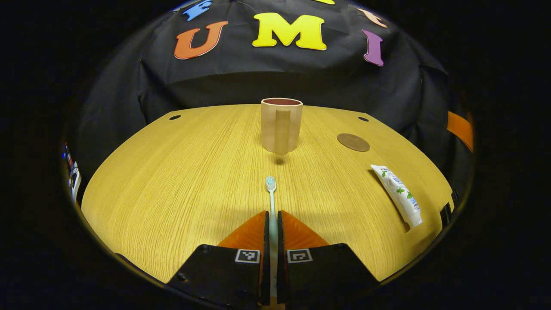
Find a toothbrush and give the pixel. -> (270, 190)
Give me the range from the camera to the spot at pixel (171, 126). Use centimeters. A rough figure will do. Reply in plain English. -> The depth is 36 cm.
